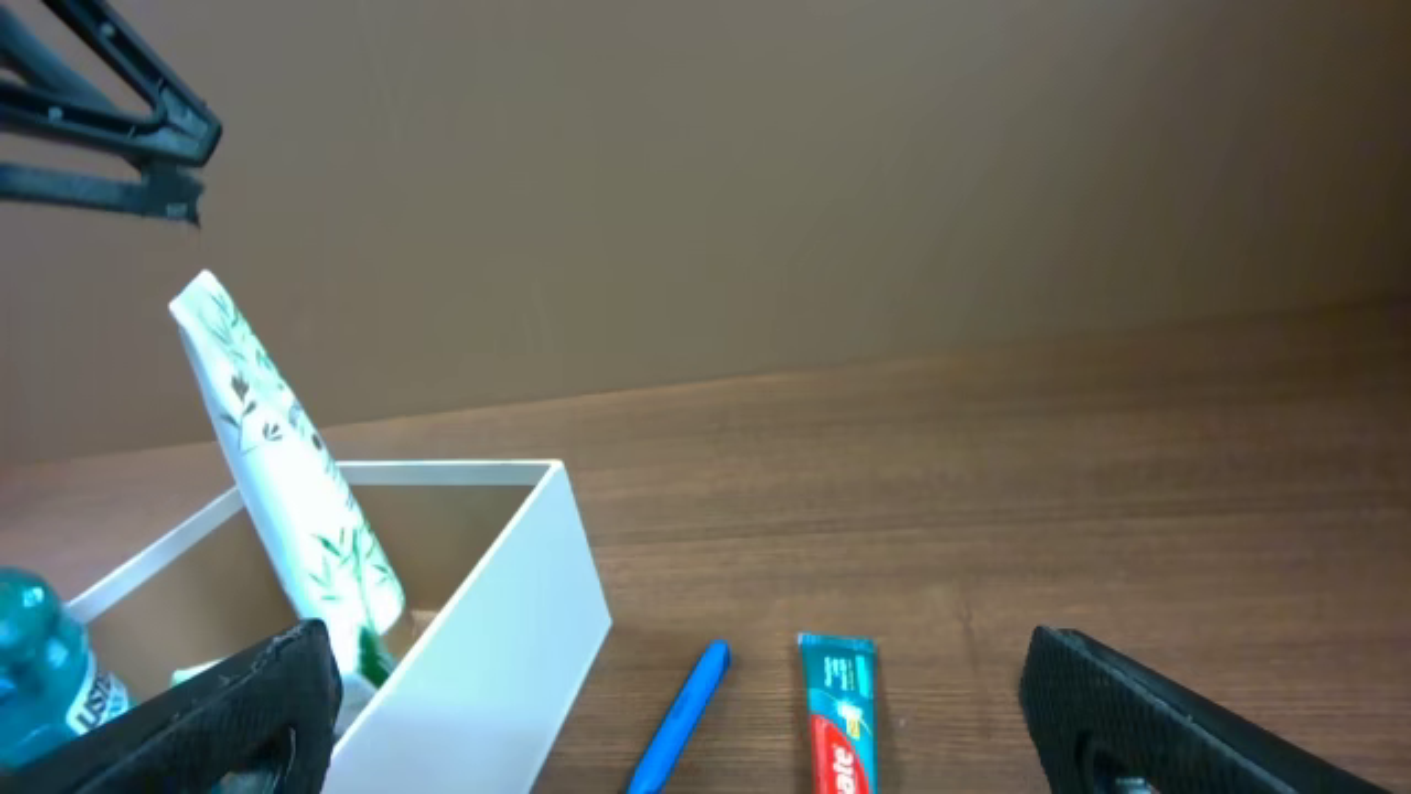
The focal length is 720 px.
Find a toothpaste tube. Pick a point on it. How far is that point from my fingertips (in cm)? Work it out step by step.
Where the fingertips would meet: pixel (697, 657), depth ≈ 9.5 cm
Toothpaste tube: pixel (841, 658), depth ≈ 32.1 cm
Forward = object depth - fingertip depth = 32.1 - 9.5 = 22.6 cm
Right of the fingertips ≈ 6.4 cm
Down from the fingertips ≈ 8.4 cm
Total distance = √(forward² + right² + down²) = √(22.6² + 6.4² + 8.4²) = 24.9 cm
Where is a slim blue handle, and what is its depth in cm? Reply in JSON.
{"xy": [673, 735], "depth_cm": 29.3}
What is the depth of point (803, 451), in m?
0.505
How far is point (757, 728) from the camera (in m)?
0.305
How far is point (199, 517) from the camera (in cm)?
35.4
